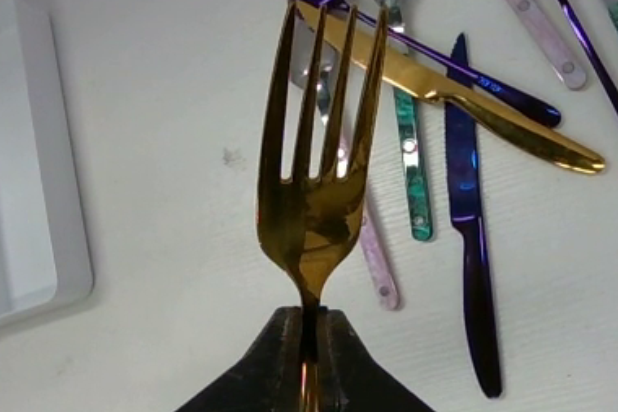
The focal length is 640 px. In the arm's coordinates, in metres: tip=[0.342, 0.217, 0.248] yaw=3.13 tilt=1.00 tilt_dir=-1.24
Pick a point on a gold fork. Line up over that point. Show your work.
Gold fork: at (311, 217)
Where the gripper would land: (513, 294)
Gap right in the picture: about 0.001 m
Gap up in the picture: about 0.025 m
Picture right, in the arm's axes = (cos(yaw), sin(yaw)) = (cos(3.13), sin(3.13)) = (-1.000, 0.012)
Picture up, in the arm's axes = (-sin(yaw), cos(yaw)) = (-0.012, -1.000)
Move = gap right * picture right + gap up * picture up = 0.001 * (-1.000, 0.012) + 0.025 * (-0.012, -1.000) = (-0.001, -0.025) m
Goal = tip + move = (0.342, 0.217) + (-0.001, -0.025) = (0.341, 0.192) m
Length of the move = sqrt((-0.001)^2 + (-0.025)^2) = 0.025 m
Lined up before the move (within 0.02 m)? 0.025 >= 0.02, so no
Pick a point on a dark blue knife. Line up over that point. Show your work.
Dark blue knife: at (472, 236)
Where the gripper would land: (513, 294)
Gap right in the picture: about -0.022 m
Gap up in the picture: about 0.034 m
Picture right, in the arm's axes = (cos(yaw), sin(yaw)) = (cos(3.13), sin(3.13)) = (-1.000, 0.012)
Picture up, in the arm's axes = (-sin(yaw), cos(yaw)) = (-0.012, -1.000)
Move = gap right * picture right + gap up * picture up = -0.022 * (-1.000, 0.012) + 0.034 * (-0.012, -1.000) = (0.022, -0.034) m
Goal = tip + move = (0.342, 0.217) + (0.022, -0.034) = (0.364, 0.183) m
Length of the move = sqrt(0.022^2 + (-0.034)^2) = 0.040 m
Lined up before the move (within 0.02 m)? 0.040 >= 0.02, so no
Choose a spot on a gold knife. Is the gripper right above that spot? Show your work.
Gold knife: at (444, 90)
Where the gripper would land: (513, 294)
Gap right in the picture: about -0.034 m
Gap up in the picture: about 0.121 m
Picture right, in the arm's axes = (cos(yaw), sin(yaw)) = (cos(3.13), sin(3.13)) = (-1.000, 0.012)
Picture up, in the arm's axes = (-sin(yaw), cos(yaw)) = (-0.012, -1.000)
Move = gap right * picture right + gap up * picture up = -0.034 * (-1.000, 0.012) + 0.121 * (-0.012, -1.000) = (0.033, -0.121) m
Goal = tip + move = (0.342, 0.217) + (0.033, -0.121) = (0.375, 0.096) m
Length of the move = sqrt(0.033^2 + (-0.121)^2) = 0.125 m
Lined up (within 0.02 m)? 0.125 >= 0.02, so no
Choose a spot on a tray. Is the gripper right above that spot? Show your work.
Tray: at (38, 170)
Where the gripper would land: (513, 294)
Gap right in the picture: about -0.349 m
Gap up in the picture: about 0.094 m
Picture right, in the arm's axes = (cos(yaw), sin(yaw)) = (cos(3.13), sin(3.13)) = (-1.000, 0.012)
Picture up, in the arm's axes = (-sin(yaw), cos(yaw)) = (-0.012, -1.000)
Move = gap right * picture right + gap up * picture up = -0.349 * (-1.000, 0.012) + 0.094 * (-0.012, -1.000) = (0.348, -0.098) m
Goal = tip + move = (0.342, 0.217) + (0.348, -0.098) = (0.690, 0.119) m
Length of the move = sqrt(0.348^2 + (-0.098)^2) = 0.362 m
Lined up (within 0.02 m)? 0.362 >= 0.02, so no
